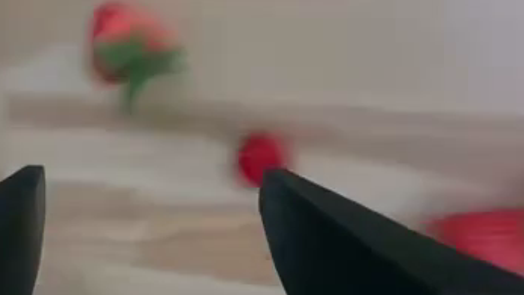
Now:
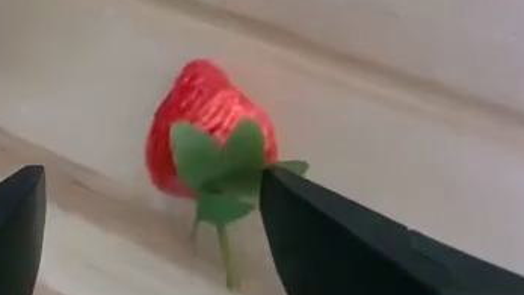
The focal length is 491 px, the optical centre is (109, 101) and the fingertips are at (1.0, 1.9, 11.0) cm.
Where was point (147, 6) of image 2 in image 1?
out of view
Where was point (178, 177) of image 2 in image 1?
[104, 73]
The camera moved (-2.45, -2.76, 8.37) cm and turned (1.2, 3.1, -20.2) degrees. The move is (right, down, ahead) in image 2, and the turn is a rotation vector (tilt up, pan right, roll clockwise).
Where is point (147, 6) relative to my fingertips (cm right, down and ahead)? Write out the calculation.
Match in image 1: out of view, so can't triangulate
Depth ≈ 13.8 cm
Right of the camera = (x - centre x) · depth / focal length = (147 - 109) · 13.8 / 491 = 1.1 cm
Down from the camera = (y - centre y) · depth / focal length = (6 - 101) · 13.8 / 491 = -2.7 cm
From the fingertips = (right, down, depth) - fingertips = (1.1, -2.7, 13.8) - (1.0, 1.9, 11.0) = (0.1, -4.6, 2.8) cm
If I closed now, would that point be between the fingertips? no
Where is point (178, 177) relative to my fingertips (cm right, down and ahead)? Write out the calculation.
Match in image 1: (104, 73)
Lens distortion: small
Without the rotation = (104, 73) rotated by (-1.2, -3.1, 20.2) degrees = (86, 78)
Disparity in y = 78 - 177 = -99 px
Pixels from centre = 78 - 101 = -23 px
Depth = (focal length · move down - pixels from centre · move ahead) / disparity = (491 · (-2.76) - (-23) · 8.37) / (-99) = (-1355.16 - (-192.51)) / (-99) = -1162.65 / (-99) = 11.7 cm
Right of the camera = (x - centre x) · depth / focal length = (178 - 109) · 11.7 / 491 = 1.6 cm
Down from the camera = (y - centre y) · depth / focal length = (177 - 101) · 11.7 / 491 = 1.8 cm
From the fingertips = (right, down, depth) - fingertips = (1.6, 1.8, 11.7) - (1.0, 1.9, 11.0) = (0.6, -0.1, 0.7) cm
If I closed now, would that point be between the fingertips? maybe
